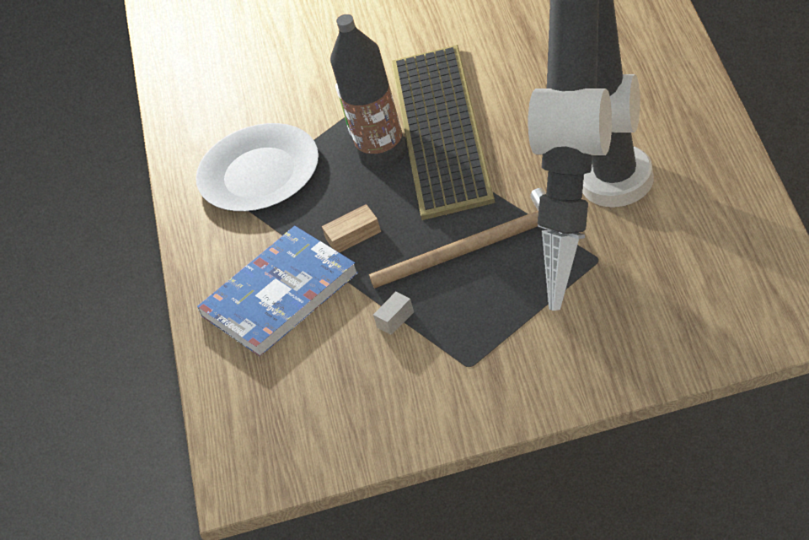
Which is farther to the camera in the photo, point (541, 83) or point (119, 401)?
point (119, 401)

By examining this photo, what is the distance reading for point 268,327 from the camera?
10.458ft

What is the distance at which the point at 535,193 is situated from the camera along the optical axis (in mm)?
3279

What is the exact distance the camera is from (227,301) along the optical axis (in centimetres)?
324.9

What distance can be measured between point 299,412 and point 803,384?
54.10 inches

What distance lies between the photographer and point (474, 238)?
323.5 cm

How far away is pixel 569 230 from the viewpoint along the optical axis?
9.129 ft

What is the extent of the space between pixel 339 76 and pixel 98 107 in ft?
6.49

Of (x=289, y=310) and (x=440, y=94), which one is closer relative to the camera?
(x=289, y=310)

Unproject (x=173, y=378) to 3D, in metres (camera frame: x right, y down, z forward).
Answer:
(-0.530, 0.248, 4.398)

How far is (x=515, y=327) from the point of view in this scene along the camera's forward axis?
122.47 inches

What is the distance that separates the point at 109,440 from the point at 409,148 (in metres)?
1.25

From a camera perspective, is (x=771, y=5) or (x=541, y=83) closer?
(x=541, y=83)

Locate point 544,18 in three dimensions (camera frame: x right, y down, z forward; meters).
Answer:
(0.266, -0.477, 3.642)

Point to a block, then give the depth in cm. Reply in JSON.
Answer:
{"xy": [351, 229], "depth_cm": 330.1}

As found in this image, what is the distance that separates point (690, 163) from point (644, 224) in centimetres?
16.0

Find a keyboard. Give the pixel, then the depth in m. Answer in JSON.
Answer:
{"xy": [442, 132], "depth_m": 3.452}

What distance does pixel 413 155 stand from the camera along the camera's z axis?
11.238 ft

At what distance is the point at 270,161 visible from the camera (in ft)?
11.51
